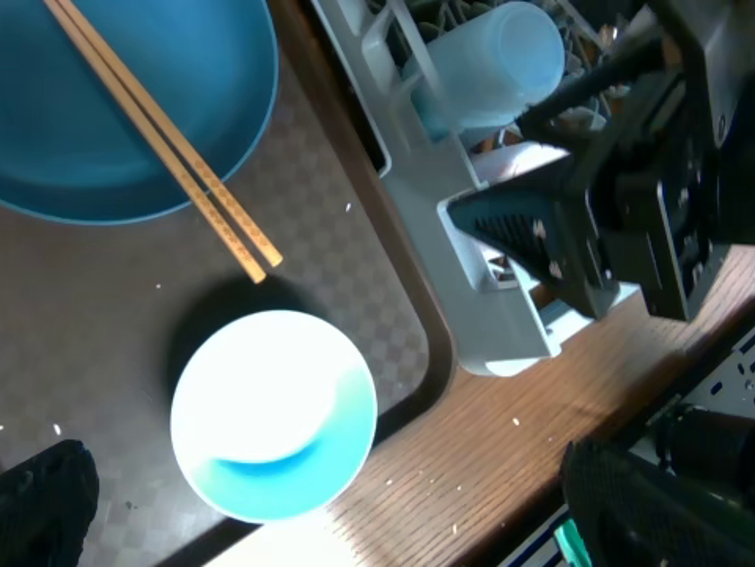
Before the grasp: does the light blue cup at (x=261, y=493) fit within a 300 mm grip aperture?
(1) Yes
(2) No
(1)
